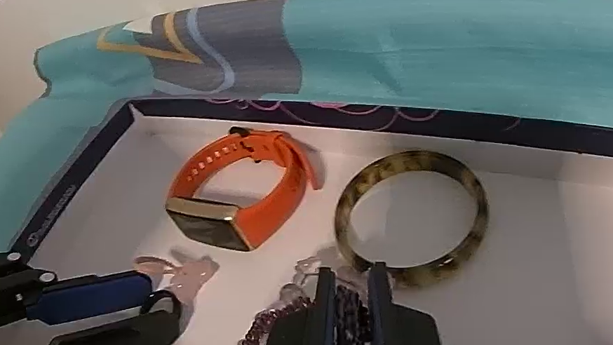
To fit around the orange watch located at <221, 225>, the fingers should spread 7 centimetres.
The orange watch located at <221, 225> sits 17 centimetres from the camera.
